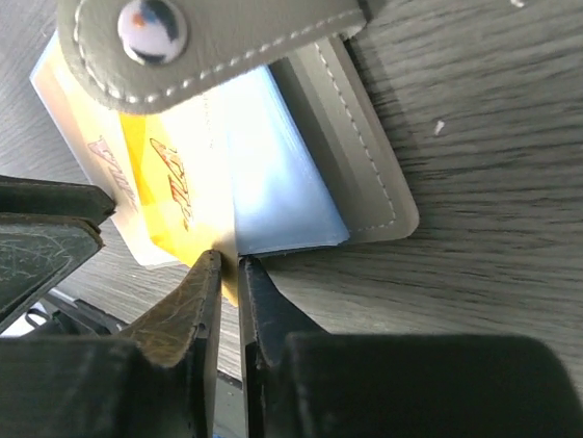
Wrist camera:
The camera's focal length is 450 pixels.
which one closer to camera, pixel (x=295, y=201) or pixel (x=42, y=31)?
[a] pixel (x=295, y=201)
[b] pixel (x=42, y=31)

[a]

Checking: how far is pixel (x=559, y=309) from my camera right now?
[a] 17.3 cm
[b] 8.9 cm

[b]

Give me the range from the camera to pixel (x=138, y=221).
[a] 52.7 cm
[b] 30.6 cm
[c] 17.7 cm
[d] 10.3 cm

[c]

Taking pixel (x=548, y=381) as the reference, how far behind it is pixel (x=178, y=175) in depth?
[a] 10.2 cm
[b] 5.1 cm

[a]

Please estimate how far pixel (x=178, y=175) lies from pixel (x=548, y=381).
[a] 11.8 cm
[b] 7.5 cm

[a]

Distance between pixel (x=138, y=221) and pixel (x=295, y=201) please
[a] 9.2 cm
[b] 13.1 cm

[a]

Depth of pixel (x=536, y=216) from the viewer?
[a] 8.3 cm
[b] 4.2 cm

[a]

